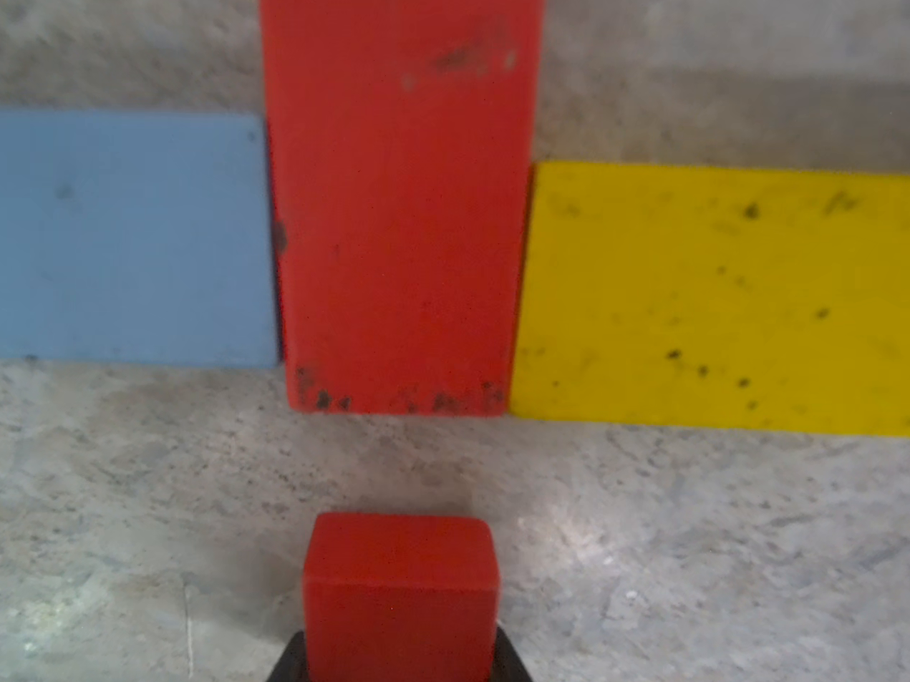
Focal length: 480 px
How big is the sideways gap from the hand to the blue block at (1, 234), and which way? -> Should be 48 millimeters to the left.
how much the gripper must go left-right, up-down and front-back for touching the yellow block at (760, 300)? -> The yellow block at (760, 300) is 43 millimeters to the right, 69 millimeters up and 7 millimeters back.
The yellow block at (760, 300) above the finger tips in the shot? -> Yes.
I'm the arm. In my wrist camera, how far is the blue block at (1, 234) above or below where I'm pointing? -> Moving 76 millimeters up aligns it.
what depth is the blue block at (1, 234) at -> The camera is 58 millimeters from the blue block at (1, 234).
